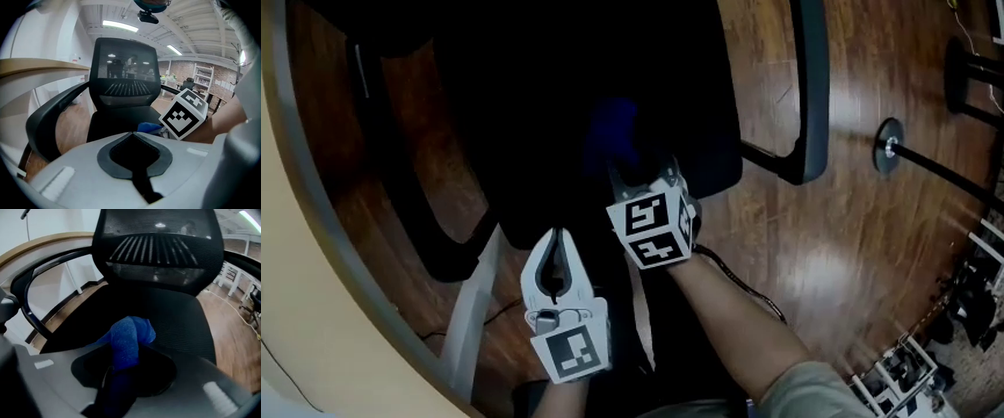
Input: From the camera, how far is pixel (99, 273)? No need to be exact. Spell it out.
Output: one thousand three hundred twenty-nine millimetres
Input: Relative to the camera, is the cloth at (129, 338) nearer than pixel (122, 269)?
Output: yep
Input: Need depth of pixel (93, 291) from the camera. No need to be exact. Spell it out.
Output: one thousand two hundred fifty-three millimetres
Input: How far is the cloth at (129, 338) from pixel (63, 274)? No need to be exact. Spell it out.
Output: one thousand four hundred sixty-three millimetres
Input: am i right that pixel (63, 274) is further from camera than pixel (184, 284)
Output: yep
